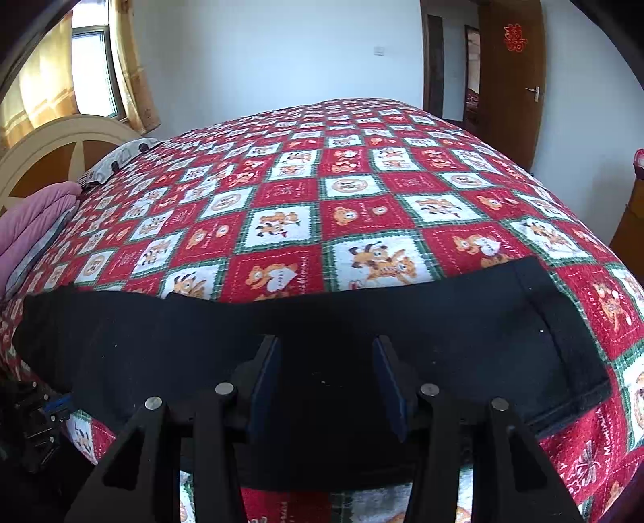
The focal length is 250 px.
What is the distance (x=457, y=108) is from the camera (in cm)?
296.4

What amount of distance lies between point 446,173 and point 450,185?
0.209 ft

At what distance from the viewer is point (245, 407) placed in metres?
0.067

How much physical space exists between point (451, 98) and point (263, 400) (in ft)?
14.987

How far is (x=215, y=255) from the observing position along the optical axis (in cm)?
25.8

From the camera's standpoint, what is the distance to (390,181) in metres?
0.347

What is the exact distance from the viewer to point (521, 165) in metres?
1.604

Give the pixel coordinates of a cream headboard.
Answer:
(52, 137)

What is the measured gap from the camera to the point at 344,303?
0.506 ft

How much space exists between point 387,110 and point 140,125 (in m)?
1.797

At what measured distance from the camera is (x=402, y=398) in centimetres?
7.0

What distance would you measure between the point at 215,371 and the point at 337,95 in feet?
7.943

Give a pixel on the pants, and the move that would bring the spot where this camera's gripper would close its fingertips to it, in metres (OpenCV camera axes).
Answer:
(463, 334), offset (0.087, 0.000, 0.007)

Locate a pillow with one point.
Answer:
(121, 155)

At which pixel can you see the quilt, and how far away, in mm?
[322,193], 332 mm

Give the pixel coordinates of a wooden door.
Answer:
[511,81]

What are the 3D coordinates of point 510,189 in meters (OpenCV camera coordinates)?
(0.294, -0.138, 0.290)

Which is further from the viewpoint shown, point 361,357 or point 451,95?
point 451,95

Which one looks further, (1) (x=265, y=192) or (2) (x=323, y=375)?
(1) (x=265, y=192)

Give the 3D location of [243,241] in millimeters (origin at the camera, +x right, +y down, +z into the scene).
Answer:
(-90, -39, 267)

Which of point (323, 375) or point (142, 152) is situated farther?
point (142, 152)

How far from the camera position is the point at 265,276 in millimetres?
220
